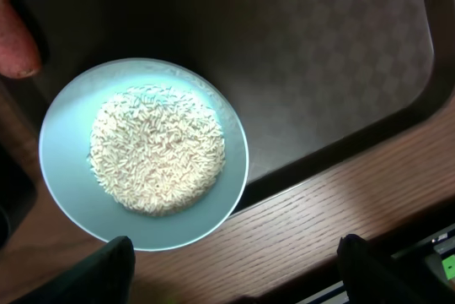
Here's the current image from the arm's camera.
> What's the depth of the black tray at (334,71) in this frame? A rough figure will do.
20 cm.
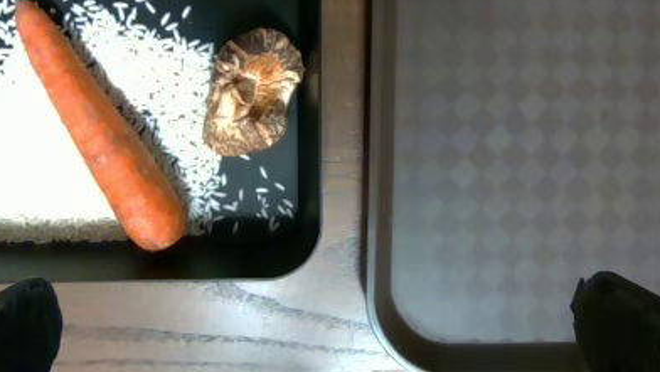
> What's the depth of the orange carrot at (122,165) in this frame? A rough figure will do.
25 cm.
